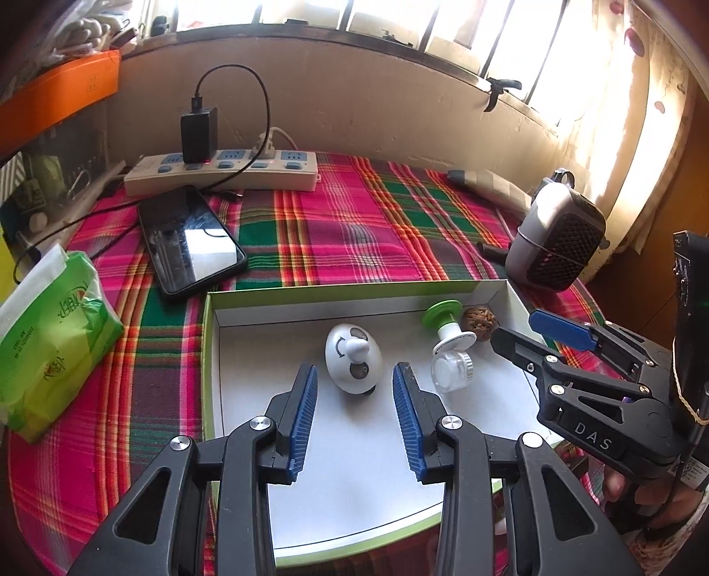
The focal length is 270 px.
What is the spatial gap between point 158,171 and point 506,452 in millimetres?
388

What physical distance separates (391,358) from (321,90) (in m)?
0.418

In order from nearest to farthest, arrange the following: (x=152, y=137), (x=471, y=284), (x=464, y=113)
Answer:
(x=471, y=284), (x=152, y=137), (x=464, y=113)

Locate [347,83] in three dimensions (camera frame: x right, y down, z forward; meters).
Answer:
(-0.011, -0.353, 0.340)

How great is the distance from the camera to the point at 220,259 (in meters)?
0.197

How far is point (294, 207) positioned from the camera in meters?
0.276

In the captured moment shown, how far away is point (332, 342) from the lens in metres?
0.159

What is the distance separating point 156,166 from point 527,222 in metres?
0.447

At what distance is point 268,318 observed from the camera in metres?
0.173

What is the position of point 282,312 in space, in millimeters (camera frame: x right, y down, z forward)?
(-47, 7, 173)

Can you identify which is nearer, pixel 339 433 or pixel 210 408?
pixel 210 408

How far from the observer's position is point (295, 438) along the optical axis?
0.243 feet

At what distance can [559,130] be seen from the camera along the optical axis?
434 mm

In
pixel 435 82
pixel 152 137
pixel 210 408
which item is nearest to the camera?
pixel 210 408

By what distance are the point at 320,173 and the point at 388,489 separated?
36.4 centimetres

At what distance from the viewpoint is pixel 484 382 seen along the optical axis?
0.619 ft

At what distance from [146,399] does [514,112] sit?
711 millimetres

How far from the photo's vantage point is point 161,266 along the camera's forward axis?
177mm

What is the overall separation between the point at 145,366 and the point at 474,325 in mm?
240

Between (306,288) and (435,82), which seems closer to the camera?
(306,288)

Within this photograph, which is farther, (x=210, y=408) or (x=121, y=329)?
(x=121, y=329)

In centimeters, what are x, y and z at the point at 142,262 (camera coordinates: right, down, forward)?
(-18.5, -3.5, 18.5)

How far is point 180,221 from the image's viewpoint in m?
0.213
